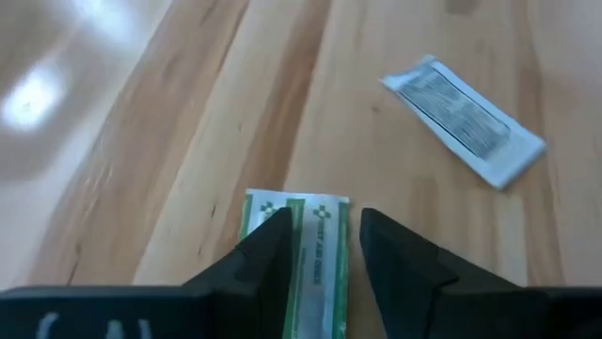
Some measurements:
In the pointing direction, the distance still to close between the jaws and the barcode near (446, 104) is 2cm.
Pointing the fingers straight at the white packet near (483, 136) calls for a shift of 6cm to the right and 3cm up.
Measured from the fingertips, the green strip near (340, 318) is 3cm away.
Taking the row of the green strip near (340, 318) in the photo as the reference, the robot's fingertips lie above it.
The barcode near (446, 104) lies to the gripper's right.
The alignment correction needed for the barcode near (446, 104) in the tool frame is 5cm to the right and 4cm up.
